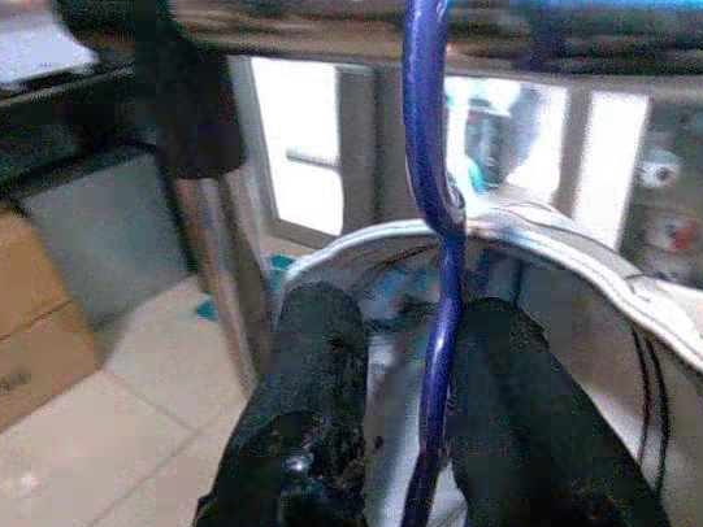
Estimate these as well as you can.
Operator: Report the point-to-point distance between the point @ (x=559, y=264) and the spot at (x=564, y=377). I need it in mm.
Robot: 29 mm
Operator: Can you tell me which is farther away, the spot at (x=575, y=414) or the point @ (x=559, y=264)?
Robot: the point @ (x=559, y=264)
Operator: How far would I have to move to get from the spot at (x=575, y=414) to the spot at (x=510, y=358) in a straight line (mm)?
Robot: 12 mm
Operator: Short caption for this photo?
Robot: Gripper near a hanger on a rail
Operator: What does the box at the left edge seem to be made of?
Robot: Cardboard
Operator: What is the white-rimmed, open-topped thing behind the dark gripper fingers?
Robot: Some kind of basket or hamper
